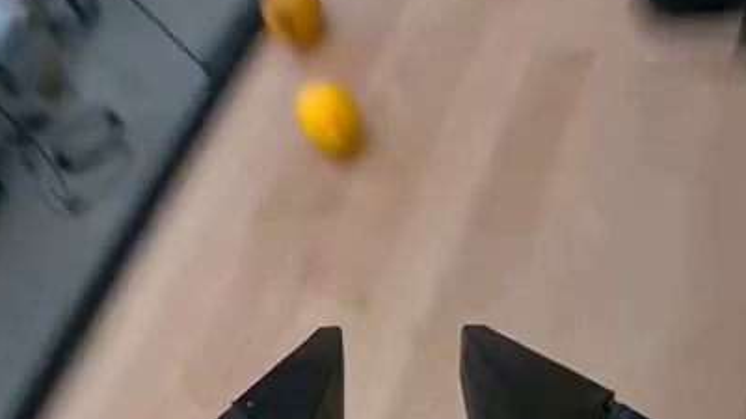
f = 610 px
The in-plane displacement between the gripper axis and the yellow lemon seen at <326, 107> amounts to 1.0 inches to the left and 0.0 inches up.
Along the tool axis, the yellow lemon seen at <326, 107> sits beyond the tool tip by 16.0 inches.
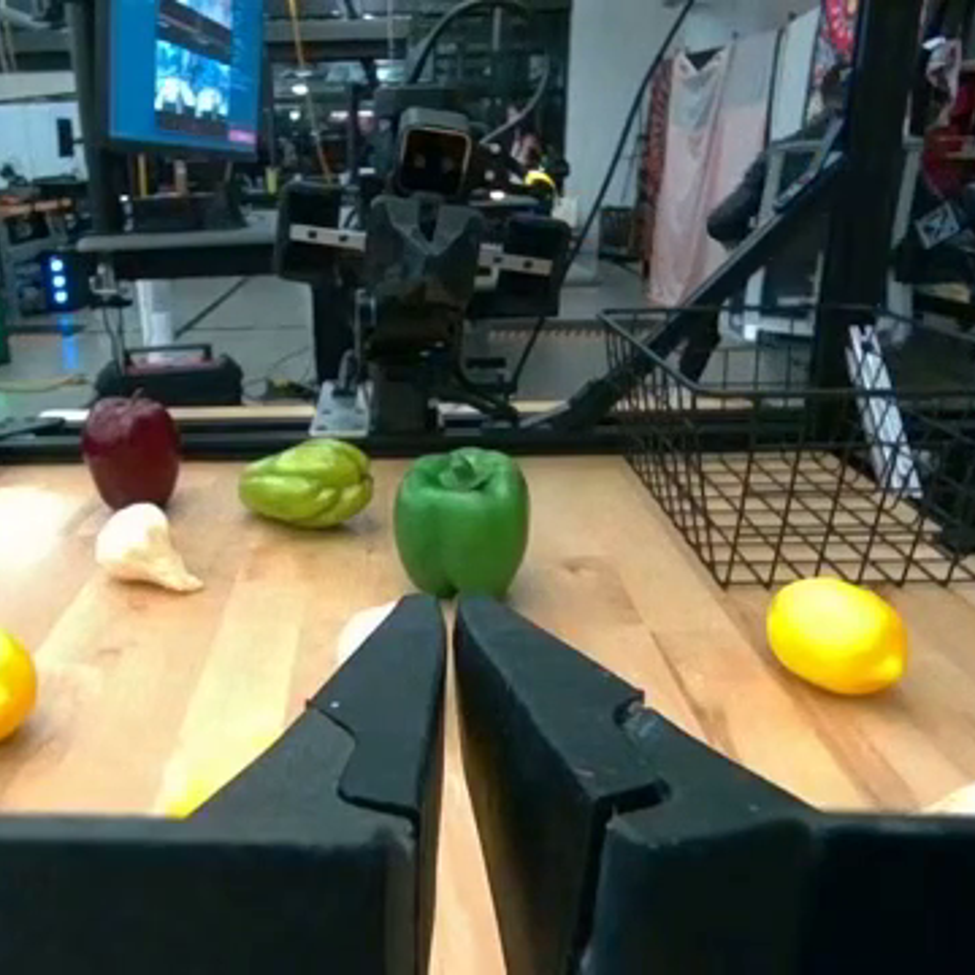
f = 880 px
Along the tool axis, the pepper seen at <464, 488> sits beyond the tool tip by 14.2 inches.
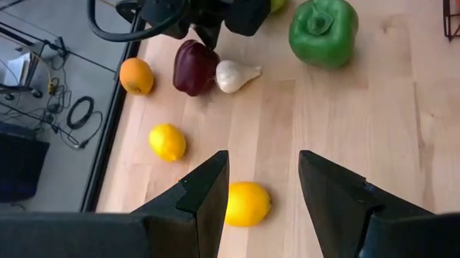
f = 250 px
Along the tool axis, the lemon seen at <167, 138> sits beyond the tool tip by 9.5 inches.
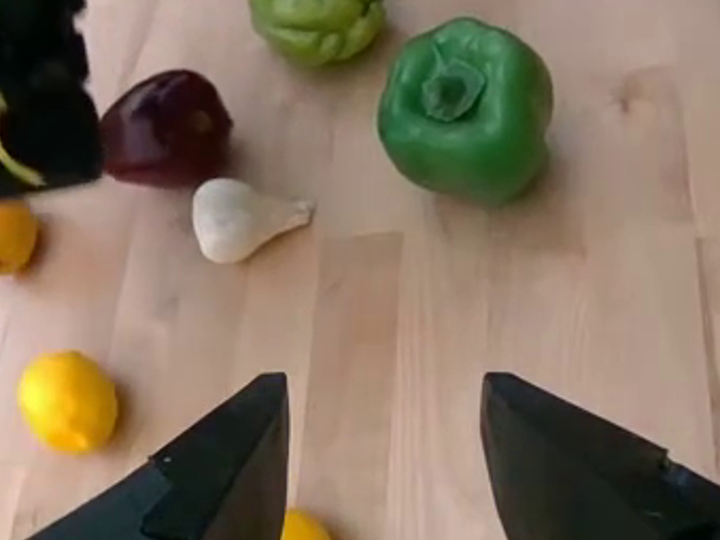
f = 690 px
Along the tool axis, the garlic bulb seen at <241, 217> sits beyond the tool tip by 10.9 inches.
